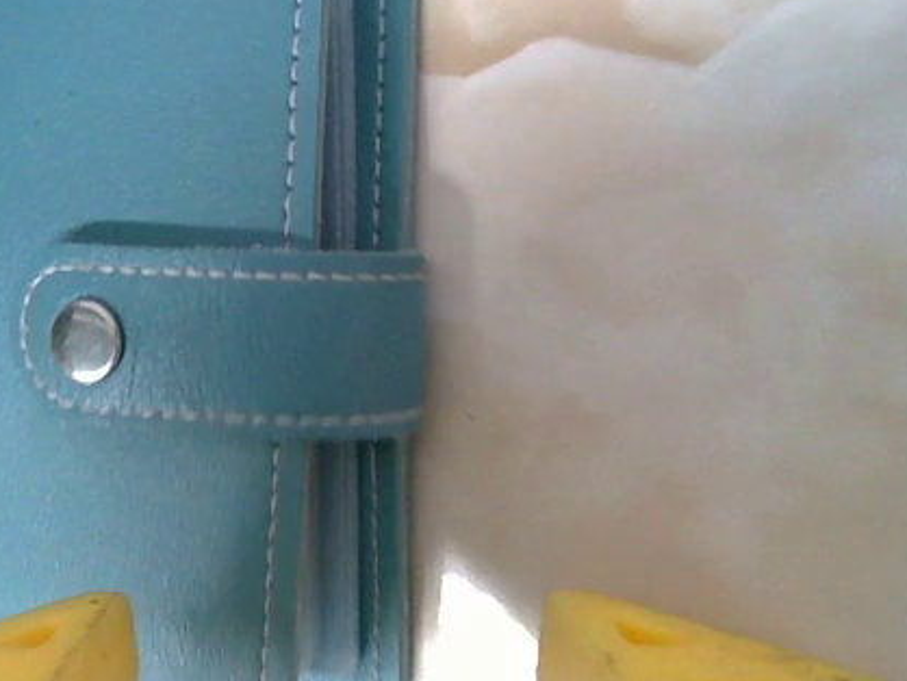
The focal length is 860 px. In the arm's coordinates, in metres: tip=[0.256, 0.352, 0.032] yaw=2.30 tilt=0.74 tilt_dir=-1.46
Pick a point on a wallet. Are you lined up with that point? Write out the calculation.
Wallet: pixel (137, 378)
Going straight down, the gripper lands at: (417, 586)
Error right in the picture ≈ -0.024 m
Error up in the picture ≈ 0.027 m
Picture right, in the arm's axes = (cos(yaw), sin(yaw)) = (cos(2.30), sin(2.30)) = (-0.666, 0.746)
Picture up, in the arm's axes = (-sin(yaw), cos(yaw)) = (-0.746, -0.666)
Move = error right × picture right + error up × picture up = -0.024 × (-0.666, 0.746) + 0.027 × (-0.746, -0.666) = (-0.004, -0.036) m
Goal = tip + move = (0.256, 0.352) + (-0.004, -0.036) = (0.252, 0.316) m
Distance to move = √((-0.004)² + (-0.036)²) = 0.036 m
Lined up (within 0.02 m)? 0.036 ≥ 0.02, so no
